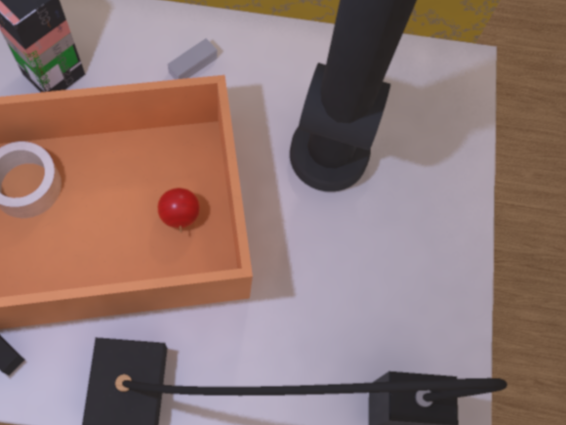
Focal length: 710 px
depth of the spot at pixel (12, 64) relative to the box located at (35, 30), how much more 16.9 cm
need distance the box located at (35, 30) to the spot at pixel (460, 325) 72.6 cm
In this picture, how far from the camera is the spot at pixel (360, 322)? 102.5 cm
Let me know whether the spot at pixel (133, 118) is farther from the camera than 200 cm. no
